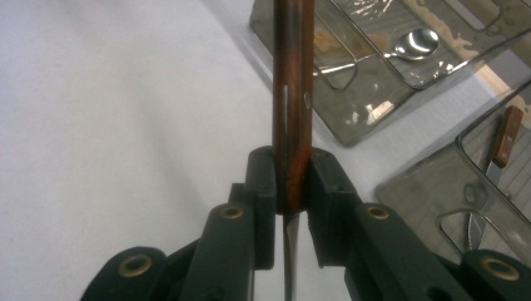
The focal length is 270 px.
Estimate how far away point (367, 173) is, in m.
0.215
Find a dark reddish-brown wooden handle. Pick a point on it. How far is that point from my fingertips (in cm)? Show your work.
Where the fingertips would meet: pixel (286, 166), depth ≈ 11.2 cm
Dark reddish-brown wooden handle: pixel (286, 127), depth ≈ 8.9 cm
Forward = object depth - fingertip depth = 8.9 - 11.2 = -2.3 cm
Right of the fingertips ≈ -0.2 cm
Down from the fingertips ≈ -1.4 cm
Straight-line distance = sqrt(forward^2 + right^2 + down^2) = sqrt((-2.3)^2 + (-0.2)^2 + (-1.4)^2) = 2.7 cm
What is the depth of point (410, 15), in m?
0.356
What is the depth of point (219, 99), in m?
0.206
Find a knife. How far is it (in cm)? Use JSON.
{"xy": [507, 131], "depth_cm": 27.6}
